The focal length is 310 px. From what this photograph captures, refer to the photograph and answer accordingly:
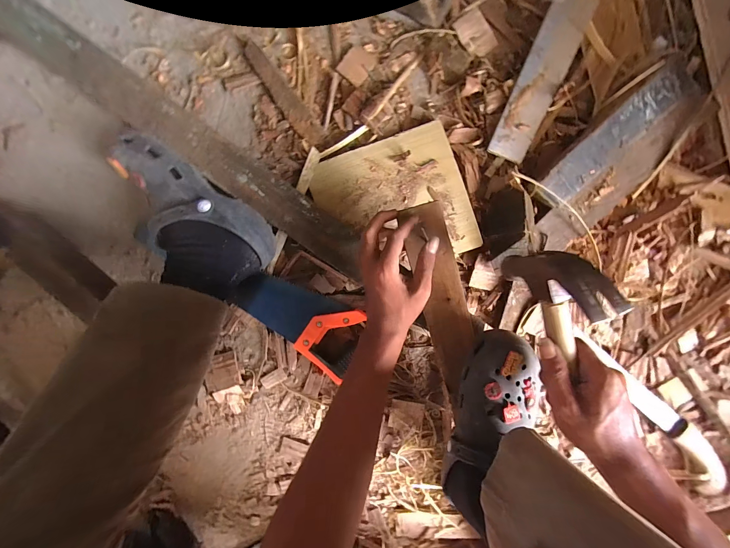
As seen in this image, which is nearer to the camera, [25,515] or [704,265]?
[25,515]

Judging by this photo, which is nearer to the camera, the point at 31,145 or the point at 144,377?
the point at 144,377

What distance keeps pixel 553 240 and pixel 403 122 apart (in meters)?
0.295

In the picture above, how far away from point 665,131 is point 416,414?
0.555 metres

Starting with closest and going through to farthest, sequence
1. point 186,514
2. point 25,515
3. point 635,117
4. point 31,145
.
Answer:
point 25,515
point 635,117
point 31,145
point 186,514

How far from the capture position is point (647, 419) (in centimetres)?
50.5

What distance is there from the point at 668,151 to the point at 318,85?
1.737 feet

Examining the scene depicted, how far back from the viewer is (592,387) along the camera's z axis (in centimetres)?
30.0

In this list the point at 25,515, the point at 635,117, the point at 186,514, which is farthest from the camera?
the point at 186,514

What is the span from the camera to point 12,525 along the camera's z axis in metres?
0.257

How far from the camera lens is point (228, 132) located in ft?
1.604

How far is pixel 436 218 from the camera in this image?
38.6cm

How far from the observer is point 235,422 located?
53.3cm

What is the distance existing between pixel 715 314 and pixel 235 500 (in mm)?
865

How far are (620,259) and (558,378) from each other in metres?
0.284

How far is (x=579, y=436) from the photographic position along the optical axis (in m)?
0.296

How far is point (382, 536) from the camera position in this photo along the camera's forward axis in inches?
20.18

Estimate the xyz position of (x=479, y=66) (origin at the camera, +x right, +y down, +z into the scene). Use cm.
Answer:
(17.2, -31.3, 46.3)

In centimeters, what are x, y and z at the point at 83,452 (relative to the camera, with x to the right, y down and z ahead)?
(-27.1, 17.1, 29.5)

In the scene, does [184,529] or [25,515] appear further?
[184,529]

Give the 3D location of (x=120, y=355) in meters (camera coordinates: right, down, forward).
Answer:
(-0.265, 0.088, 0.333)

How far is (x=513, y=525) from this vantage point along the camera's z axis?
270 mm

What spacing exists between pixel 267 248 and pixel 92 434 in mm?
265
